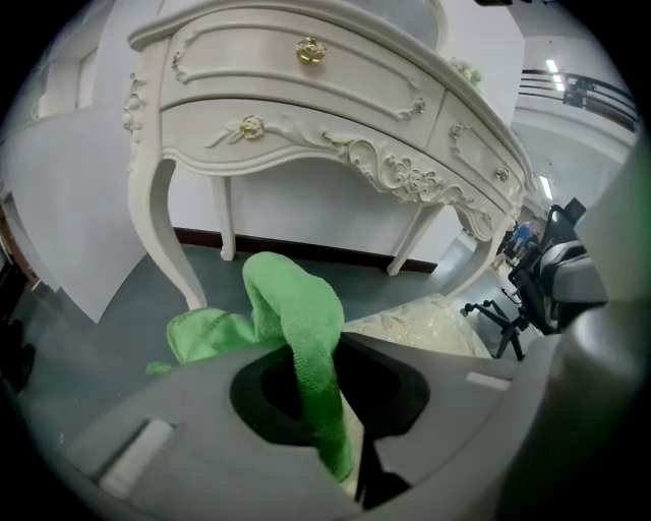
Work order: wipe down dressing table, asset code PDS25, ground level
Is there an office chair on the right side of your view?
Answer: Yes, there is a dark office chair on the right.
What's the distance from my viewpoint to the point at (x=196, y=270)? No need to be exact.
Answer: The camera is 63 centimeters from the point at (x=196, y=270).
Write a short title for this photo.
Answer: Ornate furniture seen from the gripper
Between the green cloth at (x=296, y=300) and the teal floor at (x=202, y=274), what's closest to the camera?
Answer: Should be the green cloth.
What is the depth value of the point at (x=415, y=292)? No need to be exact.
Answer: It's 90 centimeters away.
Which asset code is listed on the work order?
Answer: PDS25
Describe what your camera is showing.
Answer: A green cloth is at your gripper, in front of a white carved table with drawers and curved legs, with a wall behind it and an office chair off to the right.
